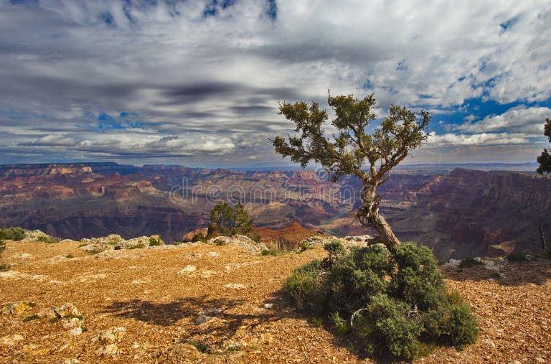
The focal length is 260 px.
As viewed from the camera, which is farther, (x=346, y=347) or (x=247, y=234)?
(x=247, y=234)

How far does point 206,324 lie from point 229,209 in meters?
37.9

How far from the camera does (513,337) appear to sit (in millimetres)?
8031

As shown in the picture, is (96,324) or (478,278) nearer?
(96,324)

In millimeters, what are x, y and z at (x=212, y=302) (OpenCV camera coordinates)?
(-2958, 5724, 12237)

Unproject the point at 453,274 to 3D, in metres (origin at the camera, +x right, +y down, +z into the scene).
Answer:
(10.10, 5.30, 14.64)

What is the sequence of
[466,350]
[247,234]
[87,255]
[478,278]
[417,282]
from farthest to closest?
1. [247,234]
2. [87,255]
3. [478,278]
4. [417,282]
5. [466,350]

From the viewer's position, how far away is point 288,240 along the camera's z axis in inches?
2012

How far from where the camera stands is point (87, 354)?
7.84 metres

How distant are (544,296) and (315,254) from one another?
12831 millimetres

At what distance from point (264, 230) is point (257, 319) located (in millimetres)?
55727

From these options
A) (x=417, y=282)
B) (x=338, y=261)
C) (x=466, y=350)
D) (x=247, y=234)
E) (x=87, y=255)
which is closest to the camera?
(x=466, y=350)

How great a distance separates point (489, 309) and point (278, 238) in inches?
1770

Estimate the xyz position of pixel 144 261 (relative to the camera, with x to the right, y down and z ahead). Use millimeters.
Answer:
(-9498, 5836, 18902)

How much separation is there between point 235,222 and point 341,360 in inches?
1626

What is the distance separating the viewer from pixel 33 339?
339 inches

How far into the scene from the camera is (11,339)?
8503 mm

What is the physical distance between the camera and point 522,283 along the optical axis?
1256 cm

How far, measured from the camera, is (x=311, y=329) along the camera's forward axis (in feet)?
29.8

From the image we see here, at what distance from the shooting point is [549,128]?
738 inches

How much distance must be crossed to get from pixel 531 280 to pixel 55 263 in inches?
1137

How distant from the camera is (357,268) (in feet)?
33.2
